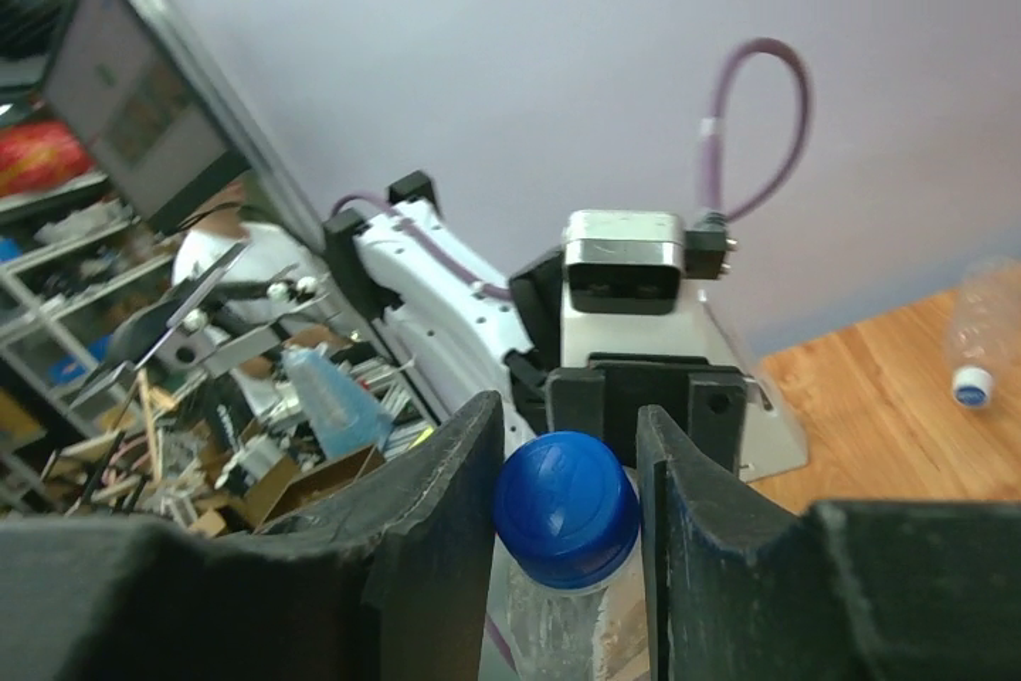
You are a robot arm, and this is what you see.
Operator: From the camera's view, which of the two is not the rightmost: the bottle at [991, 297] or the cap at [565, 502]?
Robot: the cap
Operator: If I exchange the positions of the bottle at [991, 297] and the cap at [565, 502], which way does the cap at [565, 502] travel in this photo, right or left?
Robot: right
